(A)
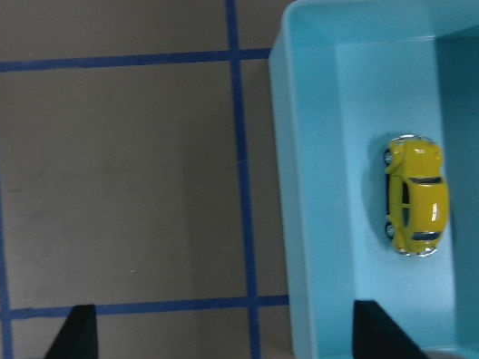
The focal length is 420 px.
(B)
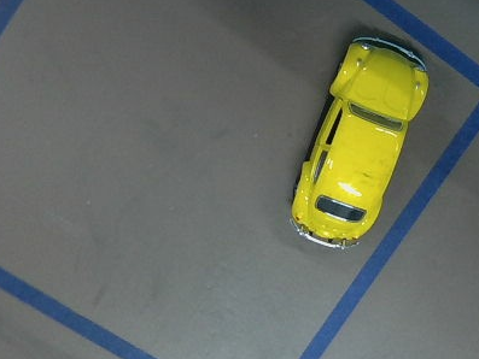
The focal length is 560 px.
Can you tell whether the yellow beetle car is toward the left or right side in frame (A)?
Right
